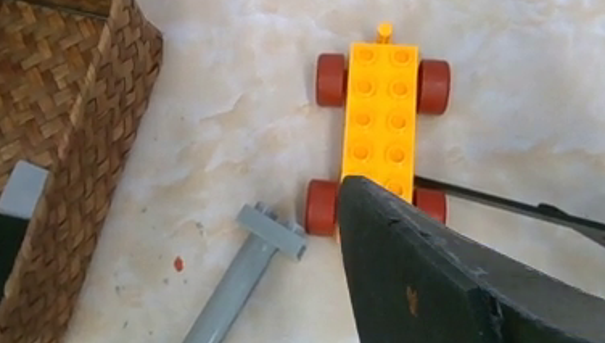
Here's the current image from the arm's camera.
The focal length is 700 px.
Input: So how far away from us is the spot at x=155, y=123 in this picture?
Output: Roughly 370 millimetres.
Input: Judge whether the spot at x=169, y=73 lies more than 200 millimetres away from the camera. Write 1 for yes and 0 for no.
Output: 1
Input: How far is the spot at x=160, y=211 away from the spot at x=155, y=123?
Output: It comes to 48 millimetres.
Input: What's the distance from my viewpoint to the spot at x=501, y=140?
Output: 362 millimetres or so.
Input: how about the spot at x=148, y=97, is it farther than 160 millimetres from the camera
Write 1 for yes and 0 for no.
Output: 1
